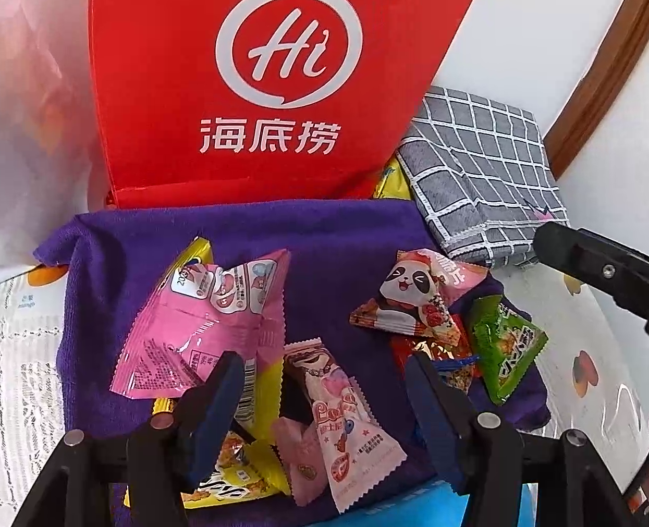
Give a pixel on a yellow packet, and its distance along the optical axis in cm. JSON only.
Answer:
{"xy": [232, 477], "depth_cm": 11.1}

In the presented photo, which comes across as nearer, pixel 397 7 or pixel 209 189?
pixel 397 7

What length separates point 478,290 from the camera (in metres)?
0.255

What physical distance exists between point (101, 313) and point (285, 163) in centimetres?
16.4

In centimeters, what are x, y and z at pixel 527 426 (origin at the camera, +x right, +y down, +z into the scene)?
(18.0, 14.1, 21.3)

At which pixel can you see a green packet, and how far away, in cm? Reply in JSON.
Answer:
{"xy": [508, 346], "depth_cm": 20.6}

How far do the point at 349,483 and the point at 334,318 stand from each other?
5.27 inches

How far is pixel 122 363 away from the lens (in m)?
0.149

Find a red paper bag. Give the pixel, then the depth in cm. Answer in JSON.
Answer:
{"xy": [279, 60], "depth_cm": 15.3}

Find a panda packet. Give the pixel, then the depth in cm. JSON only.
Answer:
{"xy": [414, 299], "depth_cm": 20.8}

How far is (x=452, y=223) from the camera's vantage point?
26.1 cm

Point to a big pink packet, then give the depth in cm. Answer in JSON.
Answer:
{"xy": [206, 326], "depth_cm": 13.5}

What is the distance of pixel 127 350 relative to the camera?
0.150m

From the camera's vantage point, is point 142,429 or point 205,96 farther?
point 205,96

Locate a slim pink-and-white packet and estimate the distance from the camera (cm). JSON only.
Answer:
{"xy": [346, 425], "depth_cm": 12.9}

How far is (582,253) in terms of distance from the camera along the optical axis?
0.094 metres

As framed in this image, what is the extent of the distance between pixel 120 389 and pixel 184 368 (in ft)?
0.183

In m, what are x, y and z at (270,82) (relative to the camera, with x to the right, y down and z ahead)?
(-0.032, -0.107, 0.165)

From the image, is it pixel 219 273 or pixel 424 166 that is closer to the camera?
pixel 219 273

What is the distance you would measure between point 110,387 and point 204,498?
0.085 metres

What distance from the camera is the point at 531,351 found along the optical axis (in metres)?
0.211

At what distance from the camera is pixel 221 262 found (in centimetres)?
22.8

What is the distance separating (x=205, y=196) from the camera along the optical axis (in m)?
0.220
